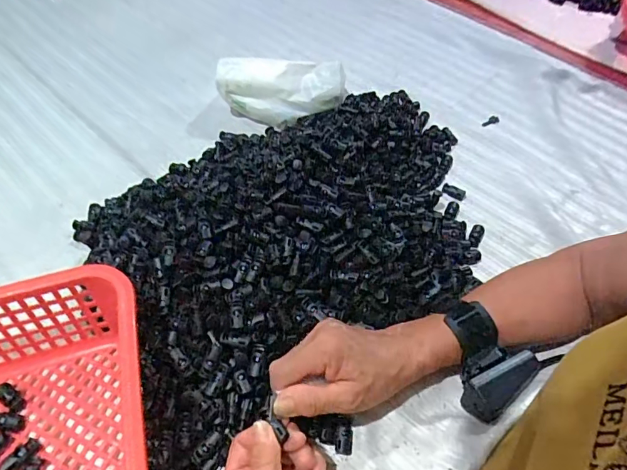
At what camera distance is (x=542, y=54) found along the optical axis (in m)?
0.732

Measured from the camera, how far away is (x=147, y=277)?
0.413 meters

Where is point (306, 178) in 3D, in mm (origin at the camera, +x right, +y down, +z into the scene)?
(-8, -59, 466)

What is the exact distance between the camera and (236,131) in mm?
586

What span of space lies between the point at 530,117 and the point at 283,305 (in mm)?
472

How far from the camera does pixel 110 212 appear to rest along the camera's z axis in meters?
0.486

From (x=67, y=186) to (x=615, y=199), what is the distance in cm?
66.3

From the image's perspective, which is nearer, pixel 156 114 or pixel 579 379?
pixel 579 379

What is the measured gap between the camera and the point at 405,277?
17.06 inches

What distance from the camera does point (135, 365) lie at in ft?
1.074

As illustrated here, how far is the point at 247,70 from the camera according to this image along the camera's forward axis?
560 mm

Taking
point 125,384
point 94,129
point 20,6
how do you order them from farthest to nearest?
1. point 20,6
2. point 94,129
3. point 125,384

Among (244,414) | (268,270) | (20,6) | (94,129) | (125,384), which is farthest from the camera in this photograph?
(20,6)

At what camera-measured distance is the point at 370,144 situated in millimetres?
537

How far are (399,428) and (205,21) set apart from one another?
26.58 inches

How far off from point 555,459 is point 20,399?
398 mm

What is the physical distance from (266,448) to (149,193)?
299 mm

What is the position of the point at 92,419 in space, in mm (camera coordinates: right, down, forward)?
(-184, 153, 372)

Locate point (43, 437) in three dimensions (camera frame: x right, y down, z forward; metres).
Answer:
(-0.219, 0.165, 0.363)

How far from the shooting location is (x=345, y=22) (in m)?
0.773

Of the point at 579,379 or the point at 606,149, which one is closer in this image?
the point at 579,379

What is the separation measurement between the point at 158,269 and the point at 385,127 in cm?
32.7

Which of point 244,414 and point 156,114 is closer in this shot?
point 244,414
